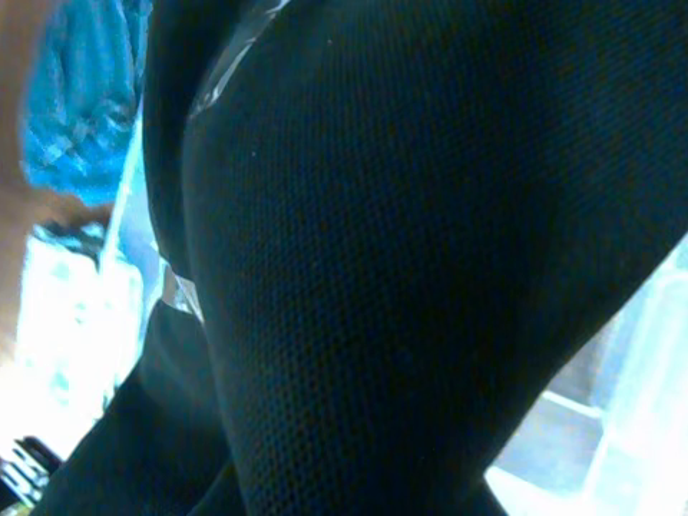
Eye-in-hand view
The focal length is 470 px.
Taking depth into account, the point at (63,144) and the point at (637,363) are 60 cm apart.
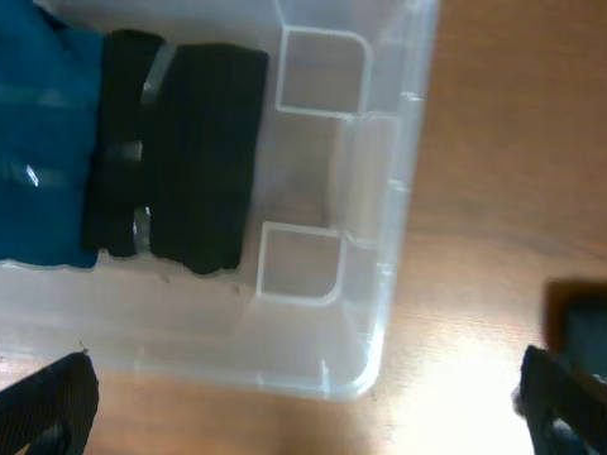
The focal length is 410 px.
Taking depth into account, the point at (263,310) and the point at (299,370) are 9 cm apart.
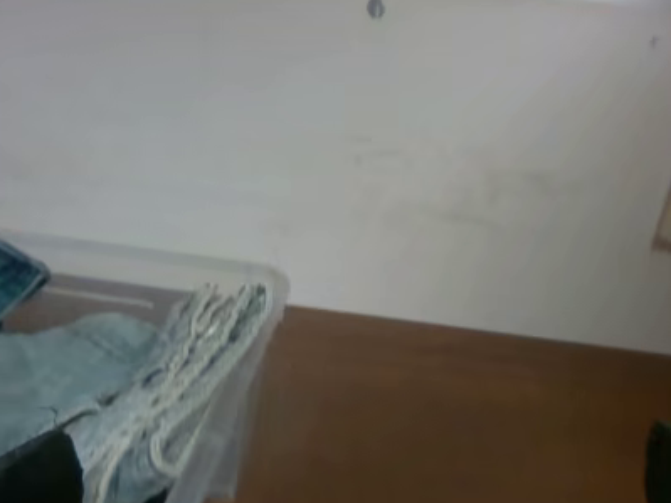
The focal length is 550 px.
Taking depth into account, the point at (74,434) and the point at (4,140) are 50 cm apart.
